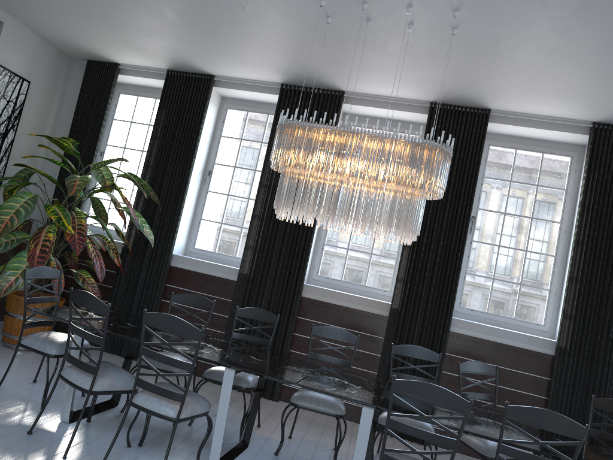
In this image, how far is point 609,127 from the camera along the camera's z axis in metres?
4.99

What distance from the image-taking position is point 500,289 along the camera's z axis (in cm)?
542

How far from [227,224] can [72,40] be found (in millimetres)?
2706

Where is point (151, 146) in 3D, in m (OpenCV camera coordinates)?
(-1.79, -0.72, 6.13)

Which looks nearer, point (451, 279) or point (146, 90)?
point (451, 279)

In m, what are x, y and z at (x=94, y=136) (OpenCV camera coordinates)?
(-2.55, -0.87, 6.39)

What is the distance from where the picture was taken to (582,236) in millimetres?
4938

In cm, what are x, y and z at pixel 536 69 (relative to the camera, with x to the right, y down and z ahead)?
(184, -111, 423)

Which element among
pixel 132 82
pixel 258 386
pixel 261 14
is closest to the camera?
pixel 258 386

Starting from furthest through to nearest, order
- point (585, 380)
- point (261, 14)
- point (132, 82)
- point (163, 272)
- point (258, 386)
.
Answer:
point (132, 82) → point (163, 272) → point (585, 380) → point (261, 14) → point (258, 386)

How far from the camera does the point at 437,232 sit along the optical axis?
5236 millimetres

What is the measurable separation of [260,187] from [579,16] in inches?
135

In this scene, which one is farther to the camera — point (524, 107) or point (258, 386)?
point (524, 107)

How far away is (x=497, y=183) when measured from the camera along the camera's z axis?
560cm

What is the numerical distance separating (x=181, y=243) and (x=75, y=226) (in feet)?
4.60

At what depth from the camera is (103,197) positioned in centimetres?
672

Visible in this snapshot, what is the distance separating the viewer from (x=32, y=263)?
4.60 m

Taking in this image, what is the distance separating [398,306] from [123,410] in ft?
8.70

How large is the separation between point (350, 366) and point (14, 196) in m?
3.49

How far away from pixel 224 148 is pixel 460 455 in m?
4.15

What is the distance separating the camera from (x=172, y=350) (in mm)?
3392

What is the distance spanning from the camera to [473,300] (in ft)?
17.9

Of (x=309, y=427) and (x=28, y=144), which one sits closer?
(x=309, y=427)
